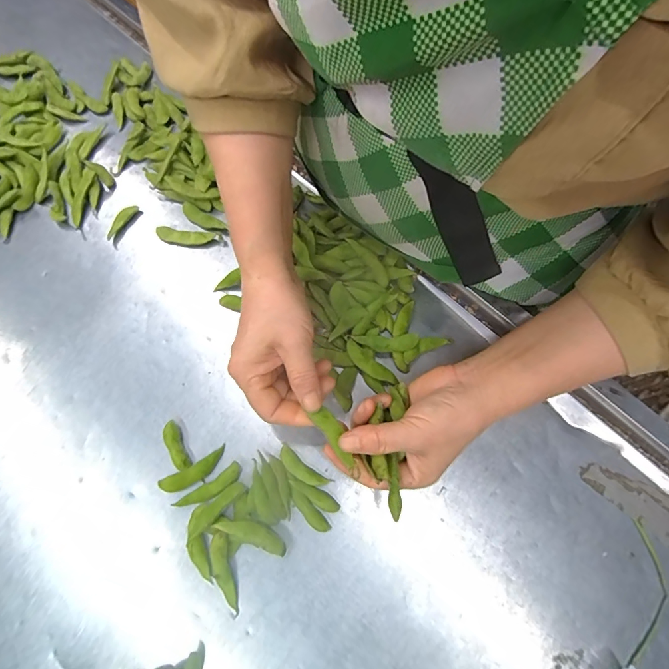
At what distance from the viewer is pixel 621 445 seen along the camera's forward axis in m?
0.358

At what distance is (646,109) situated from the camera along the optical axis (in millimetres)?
140

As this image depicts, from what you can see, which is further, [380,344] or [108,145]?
[108,145]

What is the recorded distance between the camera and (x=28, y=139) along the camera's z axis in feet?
1.575

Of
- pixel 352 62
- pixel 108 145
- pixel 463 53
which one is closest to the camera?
pixel 463 53

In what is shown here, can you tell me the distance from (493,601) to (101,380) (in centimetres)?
39.8

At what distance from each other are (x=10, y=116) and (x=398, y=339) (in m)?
0.547

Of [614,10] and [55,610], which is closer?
[614,10]

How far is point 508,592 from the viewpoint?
0.322m

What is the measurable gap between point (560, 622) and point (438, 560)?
103 millimetres

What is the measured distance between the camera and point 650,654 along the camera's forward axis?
0.306 meters

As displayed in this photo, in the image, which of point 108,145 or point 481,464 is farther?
point 108,145

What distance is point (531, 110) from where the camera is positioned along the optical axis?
6.25 inches

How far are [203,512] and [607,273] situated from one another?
36.2 cm

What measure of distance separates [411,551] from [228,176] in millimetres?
330

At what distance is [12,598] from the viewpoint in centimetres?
32.3

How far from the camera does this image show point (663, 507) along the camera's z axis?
339 millimetres

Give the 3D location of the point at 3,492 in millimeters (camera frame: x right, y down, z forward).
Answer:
(-290, 139, 348)

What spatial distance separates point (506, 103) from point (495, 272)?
19.1 centimetres

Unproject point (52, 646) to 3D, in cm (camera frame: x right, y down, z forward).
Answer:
(-22.1, 24.4, 31.1)

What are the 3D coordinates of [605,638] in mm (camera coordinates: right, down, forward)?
(212, 238, 311)

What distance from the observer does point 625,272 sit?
26.0 cm

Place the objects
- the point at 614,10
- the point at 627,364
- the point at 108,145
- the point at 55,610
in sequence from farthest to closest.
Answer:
the point at 108,145 → the point at 55,610 → the point at 627,364 → the point at 614,10
